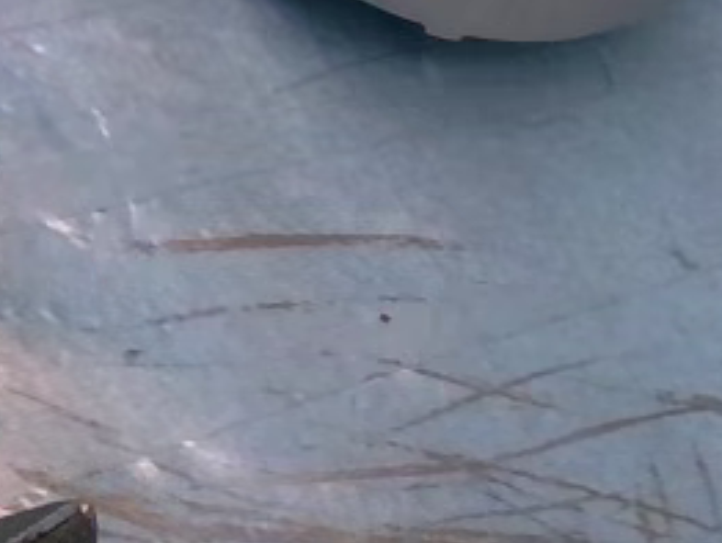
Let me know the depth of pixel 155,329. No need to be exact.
About 14 centimetres.
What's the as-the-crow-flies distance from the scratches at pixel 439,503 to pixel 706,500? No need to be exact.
About 4 centimetres.
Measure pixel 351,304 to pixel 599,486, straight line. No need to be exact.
About 4 centimetres.
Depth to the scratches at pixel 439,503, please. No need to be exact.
About 14 centimetres.
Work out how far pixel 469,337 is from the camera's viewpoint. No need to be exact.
About 16 centimetres.
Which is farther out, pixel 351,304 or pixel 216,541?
Pixel 351,304.
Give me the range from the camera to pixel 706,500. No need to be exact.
About 15 centimetres.
